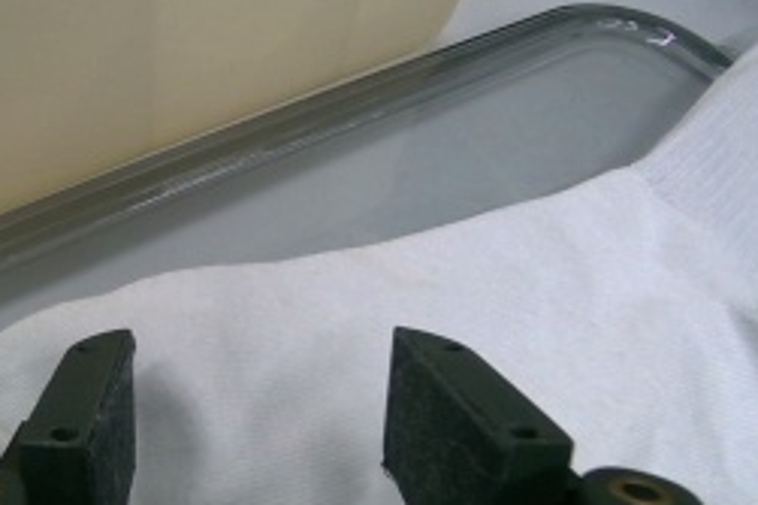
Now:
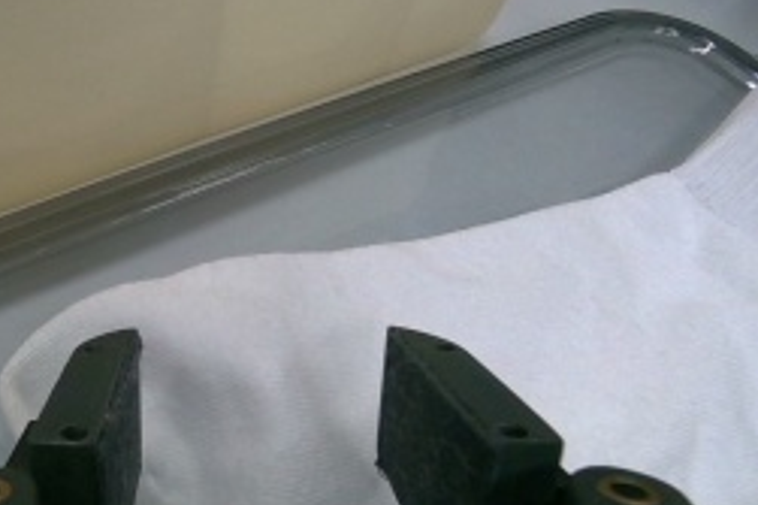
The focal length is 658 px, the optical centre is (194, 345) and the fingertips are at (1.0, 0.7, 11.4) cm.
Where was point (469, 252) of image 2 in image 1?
[422, 256]
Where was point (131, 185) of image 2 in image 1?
[76, 201]
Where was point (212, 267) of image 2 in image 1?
[153, 282]
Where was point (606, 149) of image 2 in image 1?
[565, 146]
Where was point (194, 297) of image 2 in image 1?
[131, 315]
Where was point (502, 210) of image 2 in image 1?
[457, 211]
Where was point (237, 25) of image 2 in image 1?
[173, 34]
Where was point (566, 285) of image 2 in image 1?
[522, 287]
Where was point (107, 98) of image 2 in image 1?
[42, 114]
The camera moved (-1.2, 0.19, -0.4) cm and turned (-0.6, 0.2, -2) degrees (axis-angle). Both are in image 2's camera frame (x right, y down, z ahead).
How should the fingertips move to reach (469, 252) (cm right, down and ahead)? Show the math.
Same point in image 1: (422, 256)
Lens distortion: small
Without the rotation = (422, 256) rotated by (0.6, -0.2, 2) degrees = (423, 257)
Parallax in x = 423 − 469 = -46 px
Pixels from centre = 423 − 194 = 229 px
Depth = (focal length × move right − pixels from centre × move ahead) / parallax = (658 × (-1.2) − 229 × (-0.4)) / (-46) = (-789.6 − (-91.6)) / (-46) = -698 / (-46) = 15.2 cm
Right of the camera = (x − centre x) × depth / focal length = (469 − 194) × 15.2 / 658 = 6.4 cm
Down from the camera = (y − centre y) × depth / focal length = (252 − 345) × 15.2 / 658 = -2.1 cm
From the fingertips = (right, down, depth) − fingertips = (6.4, -2.1, 15.2) − (1.0, 0.7, 11.4) = (5.4, -2.8, 3.8) cm
Is that point where the fingertips would close? no
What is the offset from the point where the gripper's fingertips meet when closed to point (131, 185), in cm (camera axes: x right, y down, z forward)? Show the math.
Same point in image 1: (76, 201)
Lens distortion: small
Without the rotation = (76, 201) rotated by (0.6, -0.2, 2) degrees = (79, 190)
Parallax in x = 79 − 131 = -52 px
Pixels from centre = 79 − 194 = -115 px
Depth = (focal length × move right − pixels from centre × move ahead) / parallax = (658 × (-1.2) − (-115) × (-0.4)) / (-52) = (-789.6 − 46) / (-52) = -835.6 / (-52) = 16.1 cm
Right of the camera = (x − centre x) × depth / focal length = (131 − 194) × 16.1 / 658 = -1.5 cm
Down from the camera = (y − centre y) × depth / focal length = (185 − 345) × 16.1 / 658 = -3.9 cm
From the fingertips = (right, down, depth) − fingertips = (-1.5, -3.9, 16.1) − (1.0, 0.7, 11.4) = (-2.5, -4.6, 4.7) cm
Is that point where the fingertips would close? no
